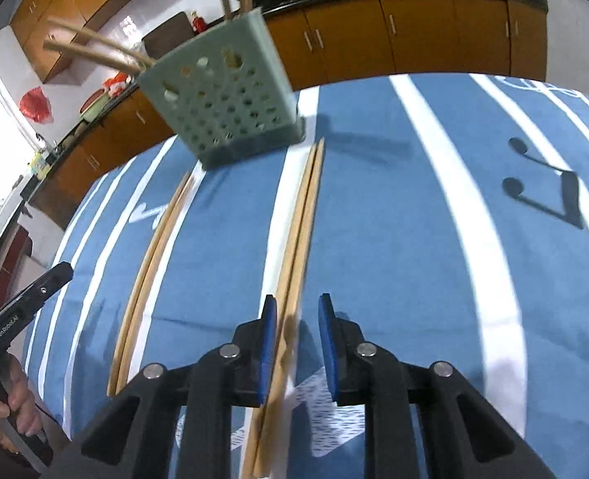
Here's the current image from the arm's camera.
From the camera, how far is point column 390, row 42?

Its depth is about 928 millimeters.

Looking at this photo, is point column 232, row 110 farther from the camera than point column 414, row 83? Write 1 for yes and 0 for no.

0

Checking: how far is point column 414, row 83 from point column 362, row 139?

Best guess: 152 millimeters.

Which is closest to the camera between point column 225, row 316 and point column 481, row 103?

Going with point column 225, row 316.

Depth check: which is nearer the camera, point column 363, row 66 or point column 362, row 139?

It looks like point column 362, row 139 is nearer.

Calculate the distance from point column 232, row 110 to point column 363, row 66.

Estimated: 1237 millimeters.

